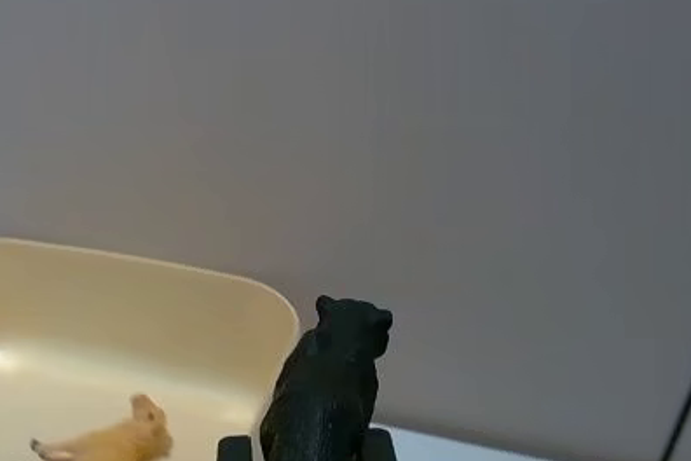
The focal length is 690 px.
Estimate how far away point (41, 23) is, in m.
0.34
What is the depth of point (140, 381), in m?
0.42
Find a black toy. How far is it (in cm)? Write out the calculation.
Location: (320, 425)
Edges: (259, 440), (362, 456)
Apparent size = sqrt((362 - 259)^2 + (456 - 440)^2) = 104 px
True size ≈ 2.5 cm
Distance = focal length * true size / apparent size = 690 * 2.5 / 104 = 16.6 cm
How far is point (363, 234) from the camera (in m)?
0.35
